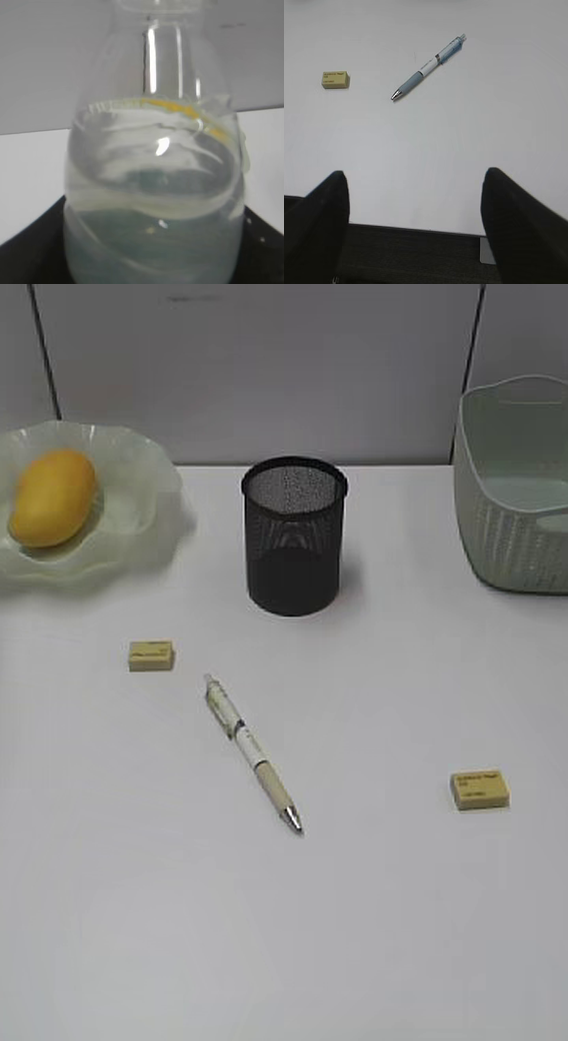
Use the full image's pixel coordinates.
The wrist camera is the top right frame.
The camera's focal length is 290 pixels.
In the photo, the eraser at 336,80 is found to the left of the gripper.
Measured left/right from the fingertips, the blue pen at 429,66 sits 2.4cm right.
